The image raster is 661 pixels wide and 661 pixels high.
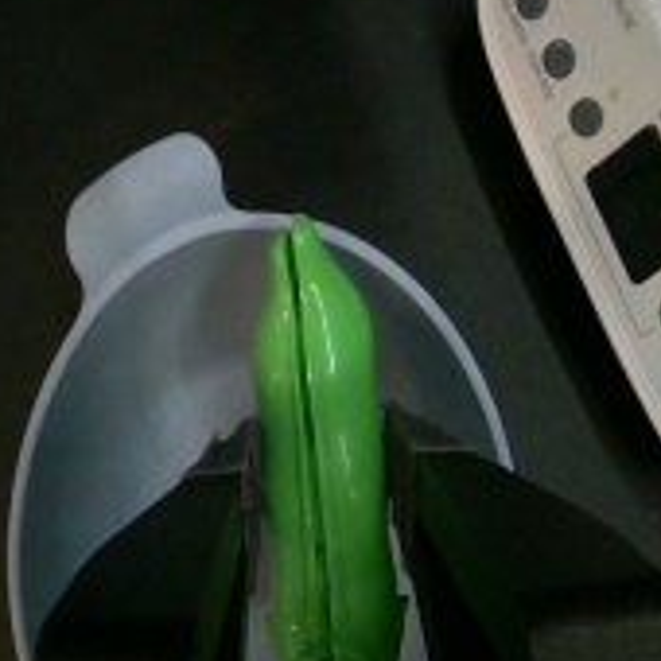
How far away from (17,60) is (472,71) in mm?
148

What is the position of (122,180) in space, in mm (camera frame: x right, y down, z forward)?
(-66, -35, 190)

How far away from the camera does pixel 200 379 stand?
0.603 ft

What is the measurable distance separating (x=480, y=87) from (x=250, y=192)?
3.06 inches

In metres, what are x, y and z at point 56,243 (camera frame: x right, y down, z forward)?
(-0.088, -0.021, 0.191)

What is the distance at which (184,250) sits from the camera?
0.506 feet

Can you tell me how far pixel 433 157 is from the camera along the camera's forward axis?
7.81 inches

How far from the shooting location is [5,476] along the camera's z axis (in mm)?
185

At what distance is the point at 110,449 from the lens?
0.559ft

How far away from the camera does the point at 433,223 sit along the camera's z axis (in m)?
0.197

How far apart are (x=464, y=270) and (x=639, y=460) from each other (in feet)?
0.230

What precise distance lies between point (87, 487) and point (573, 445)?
14.6 cm

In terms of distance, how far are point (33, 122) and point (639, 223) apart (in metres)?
0.186

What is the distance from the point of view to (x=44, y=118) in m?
0.195

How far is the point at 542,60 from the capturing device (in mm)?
178

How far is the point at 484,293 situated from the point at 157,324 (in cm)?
10.0

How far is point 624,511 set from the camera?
192 millimetres

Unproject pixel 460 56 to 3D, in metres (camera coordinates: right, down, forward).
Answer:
(0.042, -0.066, 0.202)
